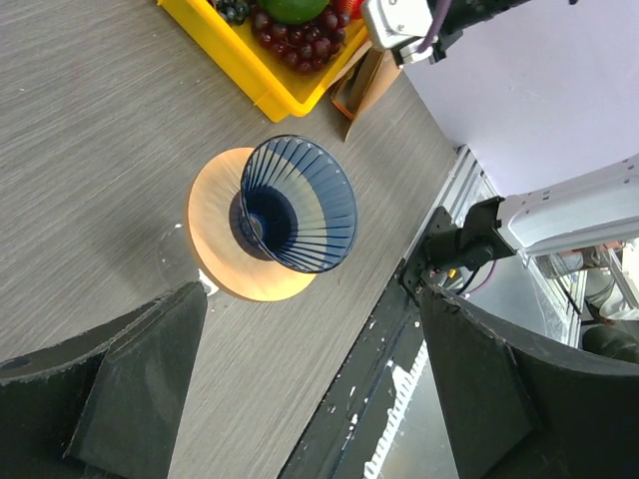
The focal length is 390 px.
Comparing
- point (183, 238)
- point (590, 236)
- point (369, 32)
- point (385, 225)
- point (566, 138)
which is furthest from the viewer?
point (590, 236)

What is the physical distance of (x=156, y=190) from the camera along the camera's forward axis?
398 millimetres

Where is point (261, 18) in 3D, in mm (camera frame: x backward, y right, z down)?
(-491, -75, -282)

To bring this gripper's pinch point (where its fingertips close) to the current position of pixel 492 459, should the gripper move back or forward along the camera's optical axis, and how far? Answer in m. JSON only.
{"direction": "back", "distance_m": 0.060}

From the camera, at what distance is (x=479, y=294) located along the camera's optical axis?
73.9 centimetres

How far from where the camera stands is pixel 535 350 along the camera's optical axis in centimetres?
8.1

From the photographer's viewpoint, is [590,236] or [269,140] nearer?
[269,140]

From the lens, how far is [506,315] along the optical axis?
30.98 inches

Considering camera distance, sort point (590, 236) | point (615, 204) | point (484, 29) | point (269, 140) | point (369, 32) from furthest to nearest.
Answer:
1. point (590, 236)
2. point (484, 29)
3. point (615, 204)
4. point (369, 32)
5. point (269, 140)

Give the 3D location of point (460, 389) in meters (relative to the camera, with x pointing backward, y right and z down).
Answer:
(-0.108, 0.039, 0.041)

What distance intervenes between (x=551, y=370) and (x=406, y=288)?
54.5 cm

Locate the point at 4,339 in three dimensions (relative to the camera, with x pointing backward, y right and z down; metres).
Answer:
(-0.298, -0.243, 0.075)

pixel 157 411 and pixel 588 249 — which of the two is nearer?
pixel 157 411

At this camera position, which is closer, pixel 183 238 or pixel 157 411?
pixel 157 411

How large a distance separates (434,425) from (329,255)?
43.2 centimetres

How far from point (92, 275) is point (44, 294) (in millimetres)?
38

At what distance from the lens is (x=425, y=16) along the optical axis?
12.34 inches

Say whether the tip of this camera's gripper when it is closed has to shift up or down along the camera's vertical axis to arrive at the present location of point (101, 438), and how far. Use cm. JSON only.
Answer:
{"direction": "down", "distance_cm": 2.1}

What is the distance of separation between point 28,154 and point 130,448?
1.129 feet

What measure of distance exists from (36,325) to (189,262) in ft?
0.454

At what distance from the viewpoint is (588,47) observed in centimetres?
63.1

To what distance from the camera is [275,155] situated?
0.271 metres

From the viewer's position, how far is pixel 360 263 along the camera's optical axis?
1.835 feet

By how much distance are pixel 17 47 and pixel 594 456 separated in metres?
0.472

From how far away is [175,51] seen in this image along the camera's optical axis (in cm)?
44.7

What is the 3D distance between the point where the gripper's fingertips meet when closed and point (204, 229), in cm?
14.2

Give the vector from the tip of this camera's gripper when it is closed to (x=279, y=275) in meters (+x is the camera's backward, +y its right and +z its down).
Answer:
(-0.145, -0.028, 0.008)
